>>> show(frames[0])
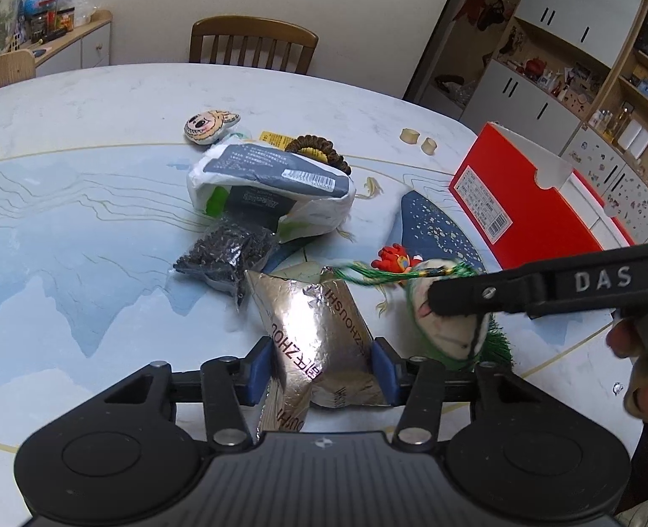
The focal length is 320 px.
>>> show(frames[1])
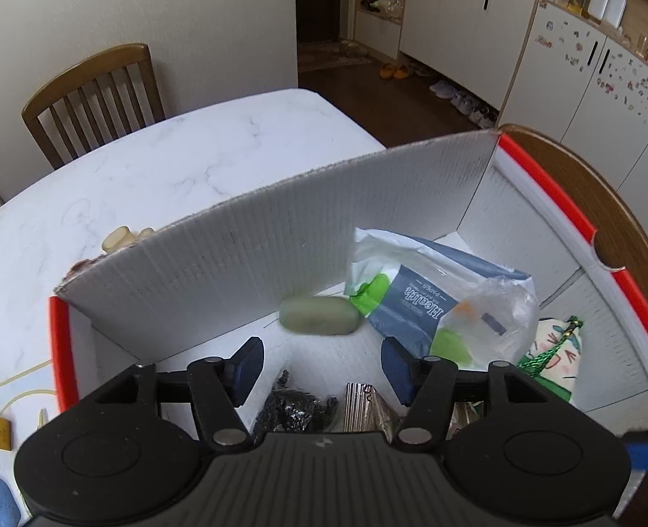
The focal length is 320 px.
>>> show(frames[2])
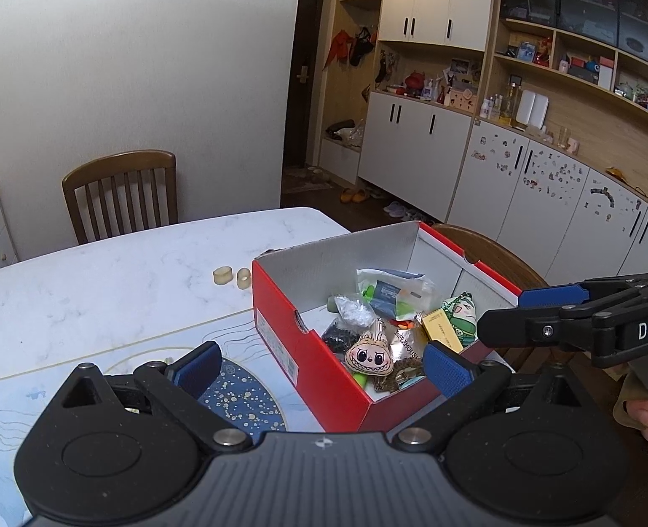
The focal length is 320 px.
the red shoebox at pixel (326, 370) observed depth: 26 centimetres
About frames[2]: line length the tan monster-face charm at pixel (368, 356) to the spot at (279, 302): 11 centimetres
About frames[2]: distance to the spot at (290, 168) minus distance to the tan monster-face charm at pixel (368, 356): 283 centimetres
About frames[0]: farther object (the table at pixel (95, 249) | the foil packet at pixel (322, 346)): The table
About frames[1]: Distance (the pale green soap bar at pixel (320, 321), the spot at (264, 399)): 6 centimetres
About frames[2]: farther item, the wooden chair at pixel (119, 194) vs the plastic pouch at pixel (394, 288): The wooden chair
